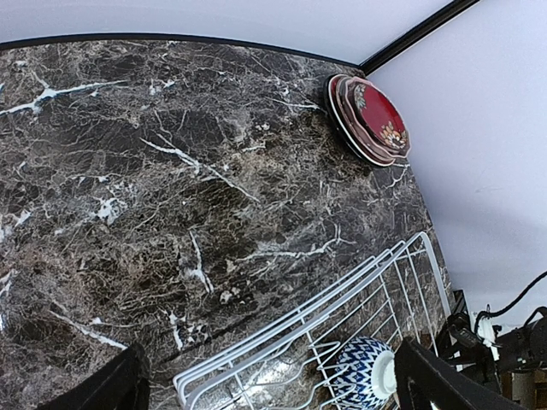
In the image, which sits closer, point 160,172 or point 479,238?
point 160,172

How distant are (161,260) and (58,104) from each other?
0.709 feet

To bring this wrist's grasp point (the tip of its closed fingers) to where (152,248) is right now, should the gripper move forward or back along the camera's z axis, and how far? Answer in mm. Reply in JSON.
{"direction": "forward", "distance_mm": 195}

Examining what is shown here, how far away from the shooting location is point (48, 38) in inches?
11.06

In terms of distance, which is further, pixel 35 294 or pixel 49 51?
pixel 49 51

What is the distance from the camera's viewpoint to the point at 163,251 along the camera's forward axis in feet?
0.96

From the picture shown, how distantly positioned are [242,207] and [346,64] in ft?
1.88

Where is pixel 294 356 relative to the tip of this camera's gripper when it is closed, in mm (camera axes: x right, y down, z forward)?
(33, 138, 249)

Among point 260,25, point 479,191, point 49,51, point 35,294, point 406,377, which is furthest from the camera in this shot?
point 479,191

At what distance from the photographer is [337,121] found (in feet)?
1.64

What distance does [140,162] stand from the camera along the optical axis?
12.07 inches

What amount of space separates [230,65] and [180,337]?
0.40m

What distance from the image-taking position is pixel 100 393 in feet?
0.20

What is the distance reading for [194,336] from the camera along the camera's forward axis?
28.2cm

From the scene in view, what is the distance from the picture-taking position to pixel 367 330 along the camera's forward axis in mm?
431

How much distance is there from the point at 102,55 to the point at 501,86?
32.82 inches

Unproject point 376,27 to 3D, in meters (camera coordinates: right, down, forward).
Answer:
(0.269, -0.437, 0.593)

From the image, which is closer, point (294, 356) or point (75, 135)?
point (75, 135)

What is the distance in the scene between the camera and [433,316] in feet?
1.88

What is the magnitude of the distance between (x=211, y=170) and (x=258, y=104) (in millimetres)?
153

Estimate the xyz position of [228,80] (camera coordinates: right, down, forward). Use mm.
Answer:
(-58, -194, 423)

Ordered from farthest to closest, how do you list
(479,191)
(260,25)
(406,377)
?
(479,191), (260,25), (406,377)

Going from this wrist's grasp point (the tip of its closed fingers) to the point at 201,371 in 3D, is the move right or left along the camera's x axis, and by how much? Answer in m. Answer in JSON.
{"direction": "left", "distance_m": 0.069}

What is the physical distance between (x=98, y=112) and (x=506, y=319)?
38.67 inches

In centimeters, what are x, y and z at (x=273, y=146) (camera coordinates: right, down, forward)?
(1.1, -9.0, 43.4)

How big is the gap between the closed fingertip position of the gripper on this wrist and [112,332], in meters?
0.22

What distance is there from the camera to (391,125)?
1.871 feet
